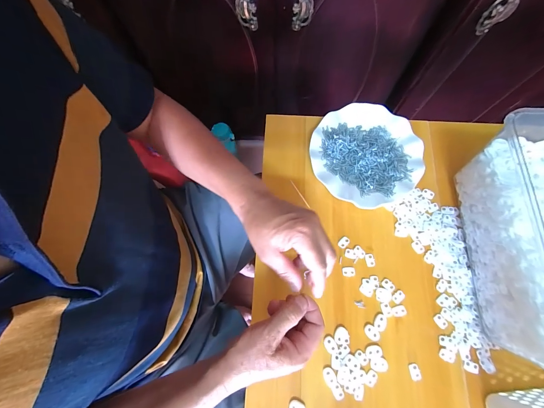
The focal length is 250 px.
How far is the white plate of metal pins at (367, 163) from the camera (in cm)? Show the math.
Edge pixels: (309, 151), (424, 151)
True size ≈ 19.7 cm
Size in pixels = 424 − 309 = 115 px
Distance from the camera = focal length × true size / size in pixels = 250 × 19.7 / 115 = 42.8 cm
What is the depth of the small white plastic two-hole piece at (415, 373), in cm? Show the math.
Edge pixels: (412, 363), (417, 381)
True size ≈ 2.6 cm
Size in pixels = √((417 − 412)² + (381 − 363)²) = 19 px
Distance from the camera = focal length × true size / size in pixels = 250 × 2.6 / 19 = 34.2 cm
